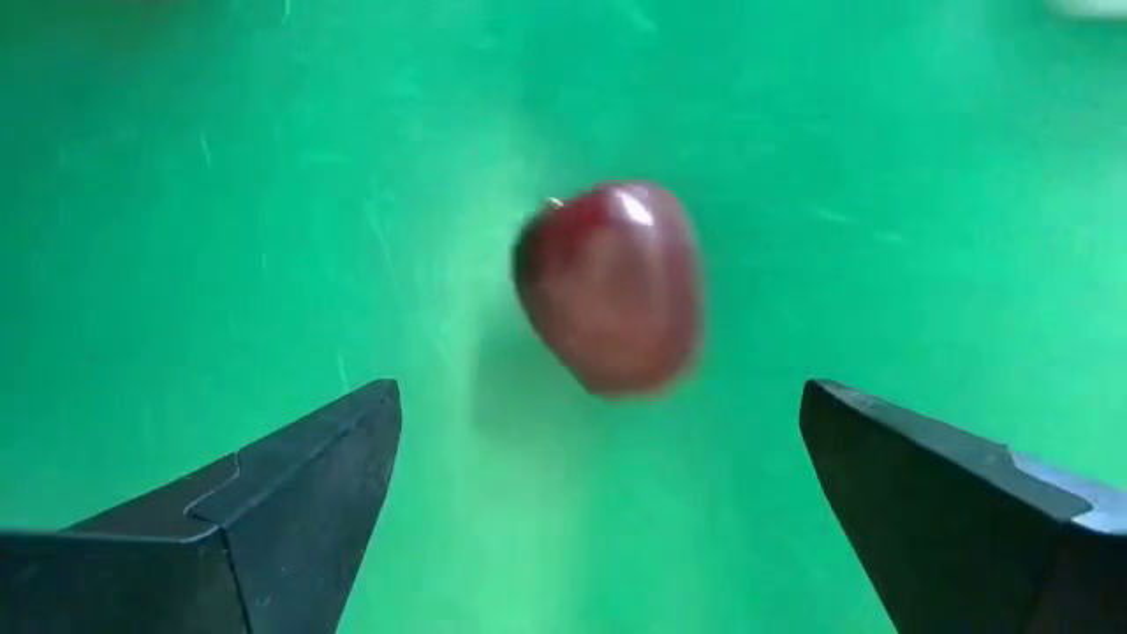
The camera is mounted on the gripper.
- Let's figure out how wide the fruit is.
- 6.1 cm
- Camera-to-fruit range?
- 17.9 cm
